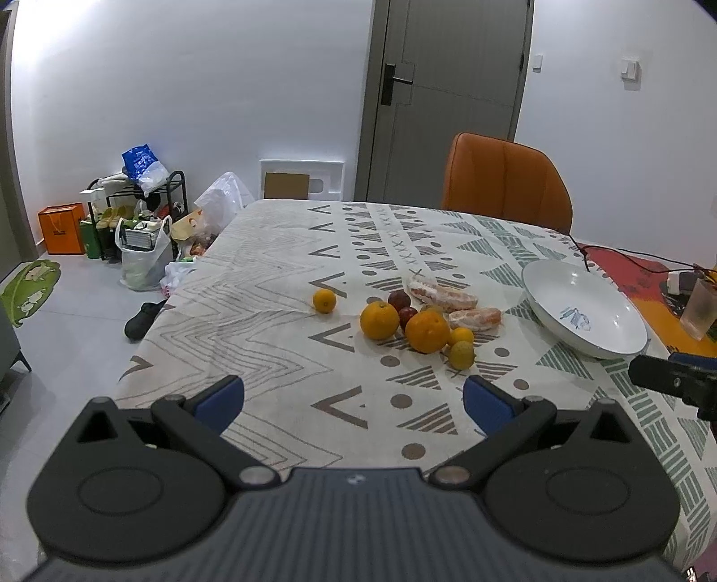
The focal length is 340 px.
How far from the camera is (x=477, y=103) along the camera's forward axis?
5.008 ft

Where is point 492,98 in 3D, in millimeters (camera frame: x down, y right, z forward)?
(-1123, 766, 1504)

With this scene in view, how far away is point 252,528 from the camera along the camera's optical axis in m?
0.044

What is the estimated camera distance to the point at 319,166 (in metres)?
1.692

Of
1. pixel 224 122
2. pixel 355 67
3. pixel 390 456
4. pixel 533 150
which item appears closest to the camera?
pixel 390 456

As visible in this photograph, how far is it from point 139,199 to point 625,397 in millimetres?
2139

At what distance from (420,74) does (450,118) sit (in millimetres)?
298

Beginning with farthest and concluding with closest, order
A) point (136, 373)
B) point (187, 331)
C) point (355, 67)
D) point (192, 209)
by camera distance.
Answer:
point (192, 209)
point (355, 67)
point (187, 331)
point (136, 373)

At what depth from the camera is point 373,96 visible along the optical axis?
150.9 centimetres

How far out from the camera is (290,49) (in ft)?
4.343

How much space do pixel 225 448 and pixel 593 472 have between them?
8.2cm

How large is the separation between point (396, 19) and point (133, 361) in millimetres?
1839

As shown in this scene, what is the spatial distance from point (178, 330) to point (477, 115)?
6.094ft

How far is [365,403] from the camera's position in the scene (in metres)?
0.261

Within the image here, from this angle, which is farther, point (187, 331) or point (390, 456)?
point (187, 331)

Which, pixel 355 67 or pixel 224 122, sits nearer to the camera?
pixel 355 67

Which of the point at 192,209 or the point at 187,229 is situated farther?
the point at 192,209

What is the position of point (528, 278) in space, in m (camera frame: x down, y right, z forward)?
(-0.027, 0.229, 0.400)

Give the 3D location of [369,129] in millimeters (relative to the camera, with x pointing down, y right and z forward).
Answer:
(-901, 75, 1609)

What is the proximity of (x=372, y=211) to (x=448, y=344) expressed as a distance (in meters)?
0.354

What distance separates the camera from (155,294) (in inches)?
58.73

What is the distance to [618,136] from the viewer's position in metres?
0.859

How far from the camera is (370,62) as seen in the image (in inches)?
54.95
